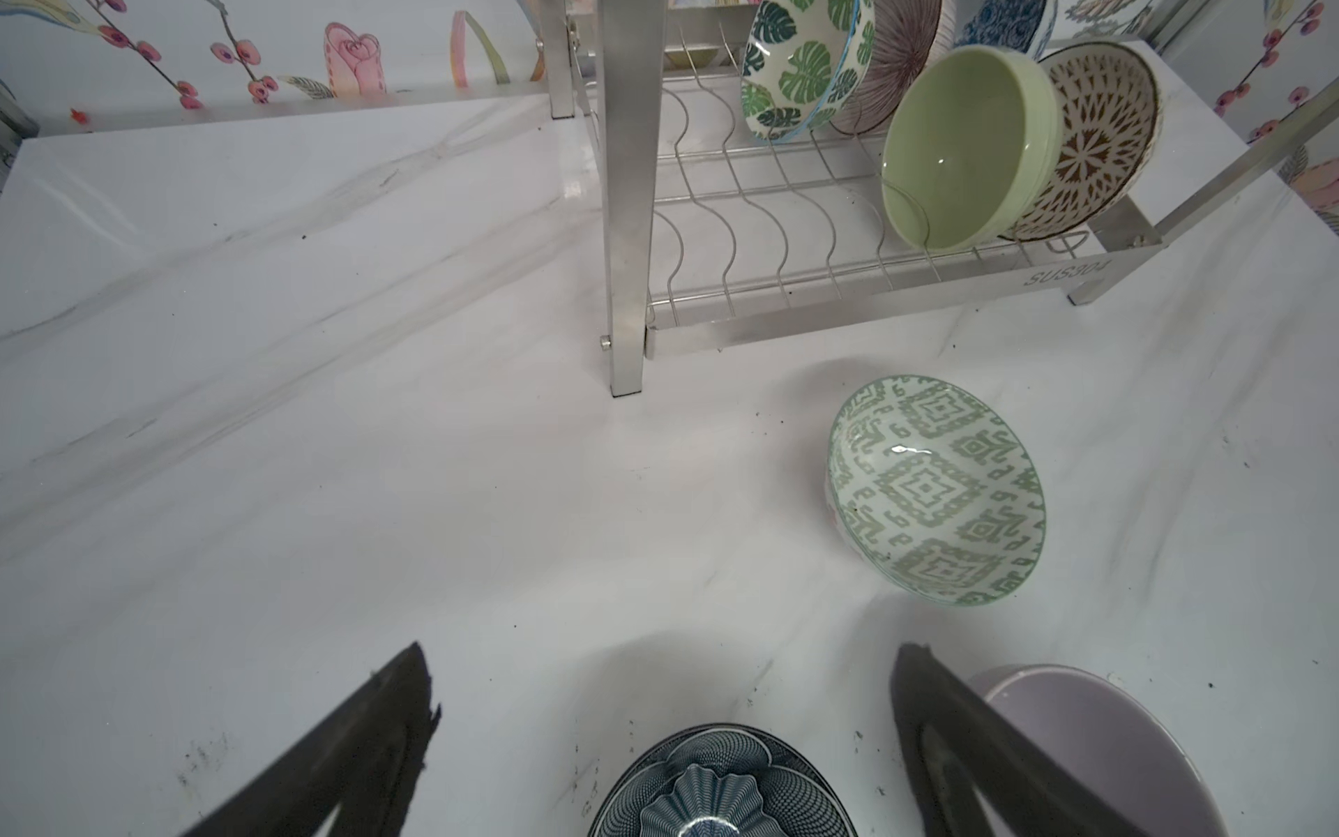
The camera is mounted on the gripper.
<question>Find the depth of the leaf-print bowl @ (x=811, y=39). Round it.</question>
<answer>38 cm.</answer>
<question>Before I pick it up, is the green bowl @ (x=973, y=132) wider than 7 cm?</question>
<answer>Yes.</answer>
